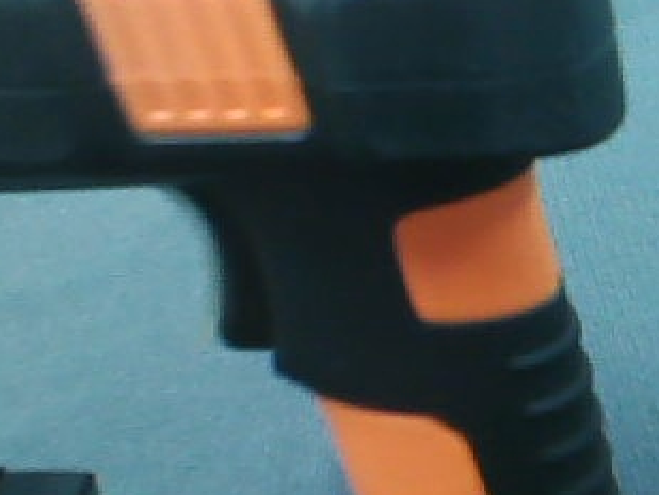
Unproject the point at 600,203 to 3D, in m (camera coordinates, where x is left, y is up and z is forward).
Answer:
(-0.108, 0.017, 0.413)

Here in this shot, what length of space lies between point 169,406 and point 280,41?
27.4cm

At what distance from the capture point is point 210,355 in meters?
0.40

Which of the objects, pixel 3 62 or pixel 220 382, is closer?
pixel 3 62

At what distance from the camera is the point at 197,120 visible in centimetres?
12.4

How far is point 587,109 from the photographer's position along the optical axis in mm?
123

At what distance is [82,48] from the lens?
0.392 ft

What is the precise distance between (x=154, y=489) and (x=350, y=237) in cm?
21.1

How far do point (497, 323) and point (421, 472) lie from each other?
0.097 feet

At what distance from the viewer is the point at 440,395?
156 mm

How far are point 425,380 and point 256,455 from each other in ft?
0.61

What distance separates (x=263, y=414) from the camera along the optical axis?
1.154 ft

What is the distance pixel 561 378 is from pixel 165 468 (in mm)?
212

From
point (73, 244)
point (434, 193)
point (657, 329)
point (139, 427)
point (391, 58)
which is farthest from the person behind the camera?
point (73, 244)

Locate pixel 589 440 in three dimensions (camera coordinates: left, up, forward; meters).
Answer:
(-0.040, -0.030, 0.160)

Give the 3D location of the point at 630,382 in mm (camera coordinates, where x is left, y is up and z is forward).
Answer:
(-89, -40, 306)

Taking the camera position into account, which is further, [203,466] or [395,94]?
[203,466]

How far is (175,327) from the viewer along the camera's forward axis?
43.1cm

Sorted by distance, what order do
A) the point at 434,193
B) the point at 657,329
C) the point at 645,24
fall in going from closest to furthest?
the point at 434,193 → the point at 657,329 → the point at 645,24

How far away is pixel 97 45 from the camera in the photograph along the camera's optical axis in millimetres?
120

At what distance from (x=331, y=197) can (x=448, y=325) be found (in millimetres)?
26

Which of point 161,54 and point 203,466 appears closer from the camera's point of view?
point 161,54

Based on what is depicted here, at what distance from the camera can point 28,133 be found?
0.12m
